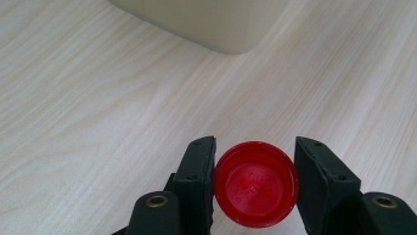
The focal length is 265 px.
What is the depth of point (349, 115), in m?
0.186
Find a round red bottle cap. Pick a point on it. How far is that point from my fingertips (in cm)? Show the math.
Where the fingertips would meet: pixel (256, 163), depth: about 11.4 cm
Round red bottle cap: pixel (256, 184), depth: about 9.3 cm
Ahead = object depth - fingertip depth = 9.3 - 11.4 = -2.1 cm
Right of the fingertips: about -0.2 cm
Down from the fingertips: about 0.6 cm
Straight-line distance = sqrt(ahead^2 + right^2 + down^2) = sqrt((-2.1)^2 + (-0.2)^2 + 0.6^2) = 2.2 cm
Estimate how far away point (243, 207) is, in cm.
9.1
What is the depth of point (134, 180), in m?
0.155
